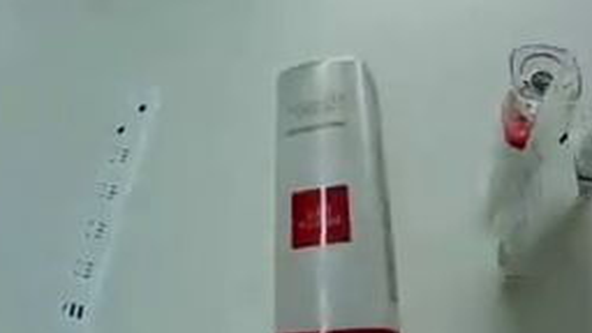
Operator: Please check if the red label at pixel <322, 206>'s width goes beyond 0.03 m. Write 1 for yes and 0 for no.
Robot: 0
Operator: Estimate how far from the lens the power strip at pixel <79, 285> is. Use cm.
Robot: 42.3 cm.
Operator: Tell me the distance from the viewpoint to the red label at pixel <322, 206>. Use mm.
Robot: 119 mm.
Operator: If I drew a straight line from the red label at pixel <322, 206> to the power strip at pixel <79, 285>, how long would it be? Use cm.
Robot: 39.3 cm.
